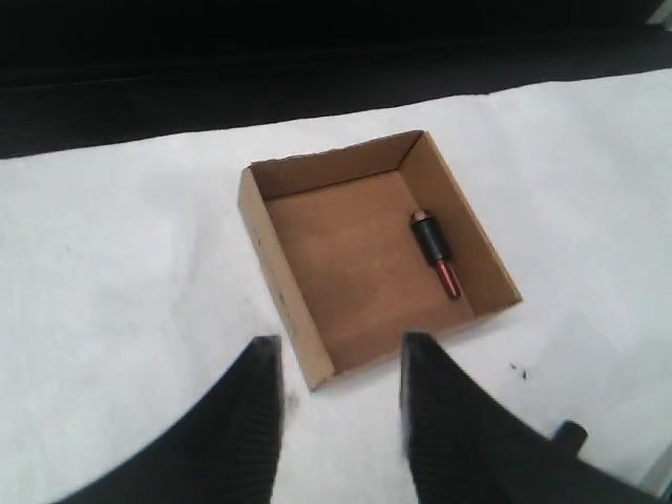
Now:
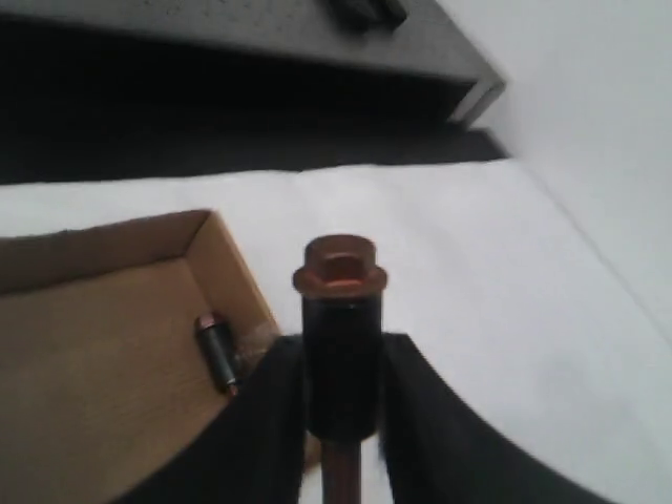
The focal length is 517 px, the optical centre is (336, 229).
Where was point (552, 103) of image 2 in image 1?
out of view
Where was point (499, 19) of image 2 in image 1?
out of view
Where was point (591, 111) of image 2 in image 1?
out of view
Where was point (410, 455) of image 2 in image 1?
on the gripper
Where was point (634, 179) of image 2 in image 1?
out of view
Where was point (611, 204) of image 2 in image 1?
out of view
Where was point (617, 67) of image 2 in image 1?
out of view
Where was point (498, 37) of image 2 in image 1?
out of view
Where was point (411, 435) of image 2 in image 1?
on the gripper
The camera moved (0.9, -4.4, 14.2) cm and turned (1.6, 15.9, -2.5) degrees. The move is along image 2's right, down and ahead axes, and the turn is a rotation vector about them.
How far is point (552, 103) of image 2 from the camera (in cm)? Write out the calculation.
In image 1: out of view, so can't triangulate
Estimated depth ~ 62.1 cm
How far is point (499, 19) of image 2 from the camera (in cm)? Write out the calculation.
In image 1: out of view, so can't triangulate
Estimated depth ~ 63.1 cm
